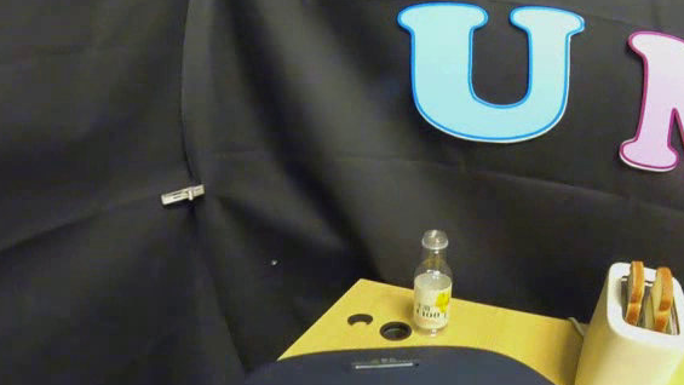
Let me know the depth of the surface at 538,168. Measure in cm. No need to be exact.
roughly 62 cm
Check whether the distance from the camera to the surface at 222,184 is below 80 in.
yes
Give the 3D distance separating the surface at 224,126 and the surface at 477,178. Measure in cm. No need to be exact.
roughly 58 cm
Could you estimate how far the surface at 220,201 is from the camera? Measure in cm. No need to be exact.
roughly 91 cm
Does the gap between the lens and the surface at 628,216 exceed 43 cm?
yes
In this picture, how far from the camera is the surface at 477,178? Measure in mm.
roughly 682 mm
